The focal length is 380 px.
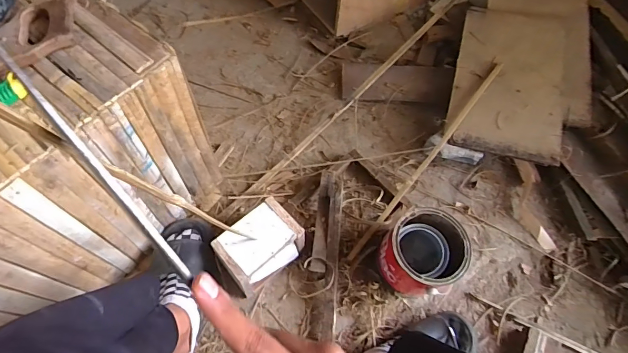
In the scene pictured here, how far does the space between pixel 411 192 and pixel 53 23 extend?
30.72 inches

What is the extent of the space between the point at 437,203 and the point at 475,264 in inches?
6.32

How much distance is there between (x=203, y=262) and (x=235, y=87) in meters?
0.55

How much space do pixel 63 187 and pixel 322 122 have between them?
25.37 inches

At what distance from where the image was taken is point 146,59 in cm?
54.1

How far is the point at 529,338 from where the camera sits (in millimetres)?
796

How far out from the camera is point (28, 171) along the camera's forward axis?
1.566 ft

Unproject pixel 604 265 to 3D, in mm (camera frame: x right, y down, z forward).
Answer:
(656, 201, 878)

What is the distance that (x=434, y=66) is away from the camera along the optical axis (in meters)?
1.09

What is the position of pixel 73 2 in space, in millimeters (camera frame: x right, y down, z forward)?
(-361, -261, 570)

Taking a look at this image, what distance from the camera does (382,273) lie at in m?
0.81

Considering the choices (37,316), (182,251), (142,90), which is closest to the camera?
(37,316)

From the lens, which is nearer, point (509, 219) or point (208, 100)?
point (509, 219)

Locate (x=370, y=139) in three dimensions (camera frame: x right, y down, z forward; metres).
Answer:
(0.153, -0.102, 1.043)

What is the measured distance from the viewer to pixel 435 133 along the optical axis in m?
0.97

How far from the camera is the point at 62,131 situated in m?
0.49

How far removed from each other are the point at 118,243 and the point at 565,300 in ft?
3.13

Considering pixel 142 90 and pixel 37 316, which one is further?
pixel 142 90

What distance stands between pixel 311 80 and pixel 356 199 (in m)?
0.41

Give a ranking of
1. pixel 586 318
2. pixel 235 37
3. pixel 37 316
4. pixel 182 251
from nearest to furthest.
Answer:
pixel 37 316
pixel 182 251
pixel 586 318
pixel 235 37

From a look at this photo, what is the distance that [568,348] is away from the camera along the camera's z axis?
0.82 meters

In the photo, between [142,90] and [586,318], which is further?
[586,318]

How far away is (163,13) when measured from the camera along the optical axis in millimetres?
1249
